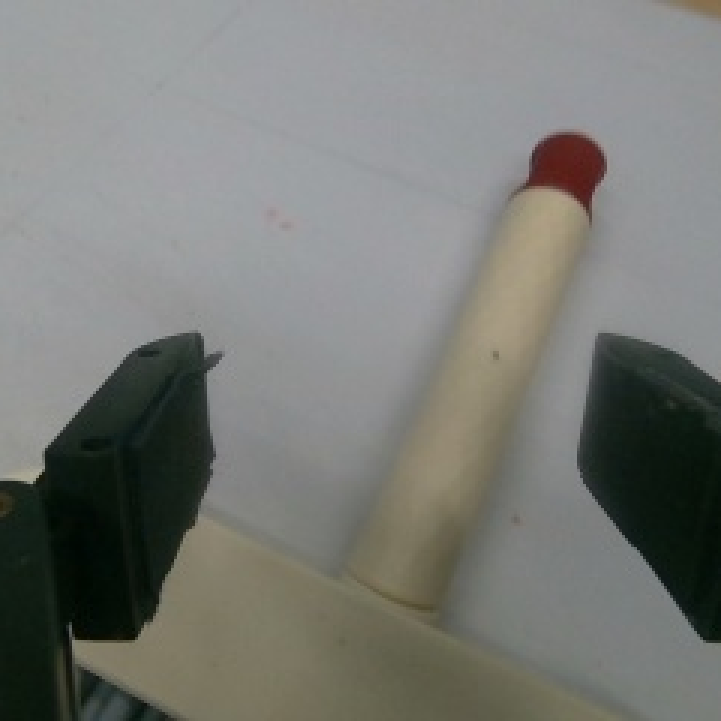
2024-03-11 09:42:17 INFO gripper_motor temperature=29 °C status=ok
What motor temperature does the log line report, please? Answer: The log line reports a gripper motor temperature of 29 °C.
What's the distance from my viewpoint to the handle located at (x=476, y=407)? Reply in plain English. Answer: Relative to the camera, the handle located at (x=476, y=407) sits at a depth of 15 cm.
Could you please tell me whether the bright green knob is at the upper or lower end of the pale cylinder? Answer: The knob is actually red rather than green, and it is at the upper end of the cylinder.
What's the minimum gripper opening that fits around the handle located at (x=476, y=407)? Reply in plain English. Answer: From the image, the width of the handle located at (x=476, y=407) is estimated at 2 cm.
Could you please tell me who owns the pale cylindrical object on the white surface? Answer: I'm sorry, but the photo doesn't show who owns it, so I can't tell.
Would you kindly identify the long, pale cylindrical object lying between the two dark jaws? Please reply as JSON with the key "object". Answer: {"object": "rolling pin"}
